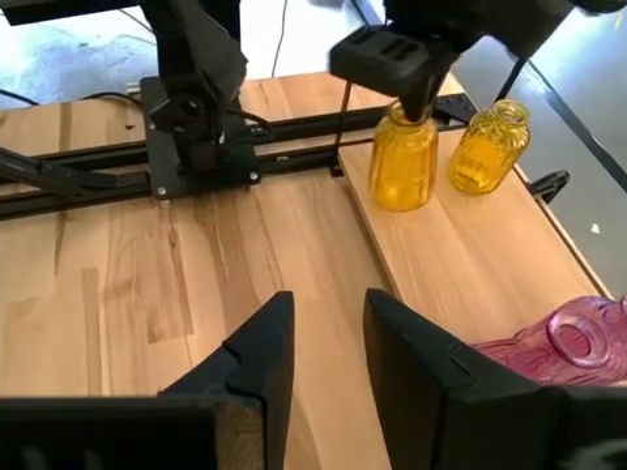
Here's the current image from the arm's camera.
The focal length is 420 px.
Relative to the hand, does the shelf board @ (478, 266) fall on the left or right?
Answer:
right
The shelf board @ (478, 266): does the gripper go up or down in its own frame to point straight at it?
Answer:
down
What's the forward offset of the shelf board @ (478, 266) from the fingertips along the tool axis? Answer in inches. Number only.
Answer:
11.5
